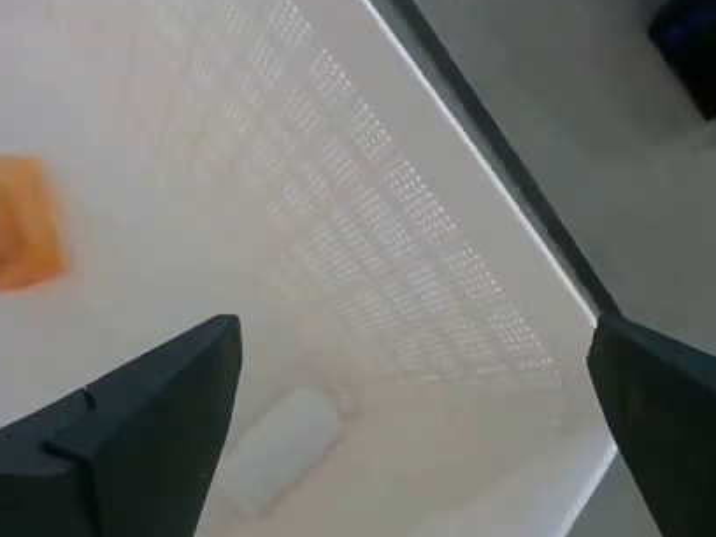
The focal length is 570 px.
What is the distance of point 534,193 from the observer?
1685mm

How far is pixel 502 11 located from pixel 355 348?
1815mm

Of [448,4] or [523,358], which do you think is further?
[448,4]

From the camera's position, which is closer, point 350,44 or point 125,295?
point 350,44

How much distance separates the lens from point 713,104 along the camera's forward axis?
83.86 inches

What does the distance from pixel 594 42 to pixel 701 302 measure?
98.3cm

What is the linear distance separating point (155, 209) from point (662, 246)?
191.1 centimetres

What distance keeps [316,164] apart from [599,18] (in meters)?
2.191

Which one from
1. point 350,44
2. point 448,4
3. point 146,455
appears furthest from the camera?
point 448,4

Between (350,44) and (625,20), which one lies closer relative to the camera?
(350,44)

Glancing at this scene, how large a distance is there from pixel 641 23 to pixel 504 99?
0.884 m

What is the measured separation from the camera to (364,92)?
0.212 metres

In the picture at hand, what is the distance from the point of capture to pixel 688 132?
2.103 meters

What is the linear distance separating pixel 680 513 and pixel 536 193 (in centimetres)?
169.8

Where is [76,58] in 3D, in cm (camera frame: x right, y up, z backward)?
(-17.0, 12.7, -34.4)

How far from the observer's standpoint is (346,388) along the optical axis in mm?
349

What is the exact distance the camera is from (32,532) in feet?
0.170

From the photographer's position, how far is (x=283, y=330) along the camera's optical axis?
35.3 cm

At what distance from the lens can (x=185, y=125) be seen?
314 millimetres

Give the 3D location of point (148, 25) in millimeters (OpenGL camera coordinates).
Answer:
(-106, 123, -287)

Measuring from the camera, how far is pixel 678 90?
2.140 m

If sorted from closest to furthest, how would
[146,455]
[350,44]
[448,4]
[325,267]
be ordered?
1. [146,455]
2. [350,44]
3. [325,267]
4. [448,4]

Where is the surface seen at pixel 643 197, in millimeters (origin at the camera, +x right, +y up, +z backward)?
(971, 242, -1900)
